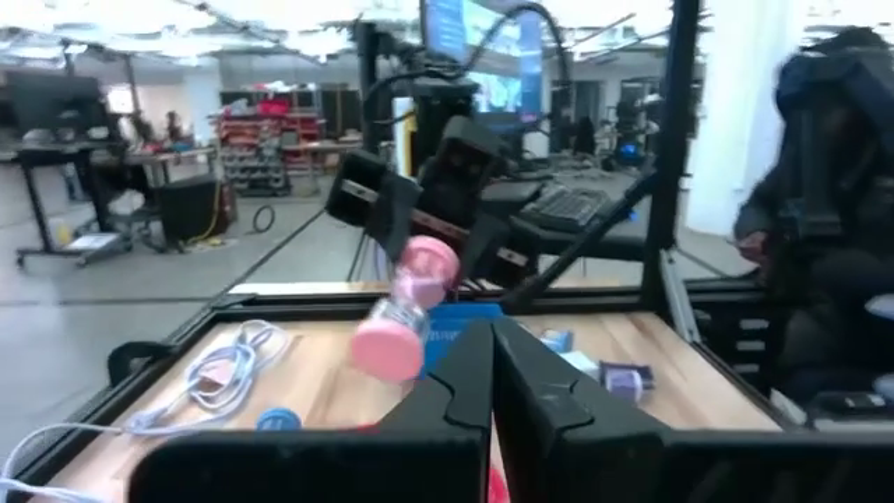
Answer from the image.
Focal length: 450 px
the blue tray @ (451, 316) depth value (centimeters):
64
the pink disc @ (386, 344) grip opening (centimeters):
4
